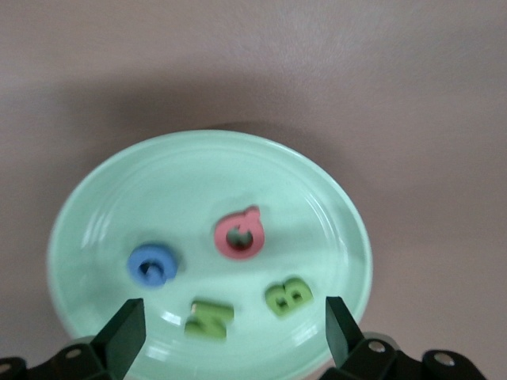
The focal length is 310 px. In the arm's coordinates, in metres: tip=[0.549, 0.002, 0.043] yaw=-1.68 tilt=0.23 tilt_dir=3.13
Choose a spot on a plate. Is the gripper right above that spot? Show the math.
Plate: pixel (166, 191)
Going straight down, the gripper lands at: (236, 259)
Error right in the image ≈ -0.042 m
Error up in the image ≈ 0.047 m
Image right, in the arm's axes = (cos(yaw), sin(yaw)) = (cos(-1.68), sin(-1.68)) = (-0.109, -0.994)
Image up, in the arm's axes = (-sin(yaw), cos(yaw)) = (0.994, -0.109)
Move = error right × image right + error up × image up = -0.042 × (-0.109, -0.994) + 0.047 × (0.994, -0.109) = (0.051, 0.037) m
Goal = tip + move = (0.549, 0.002) + (0.051, 0.037) = (0.600, 0.039) m
Length of the move = √(0.051² + 0.037²) = 0.063 m
Lined up (within 0.02 m)? 0.063 ≥ 0.02, so no
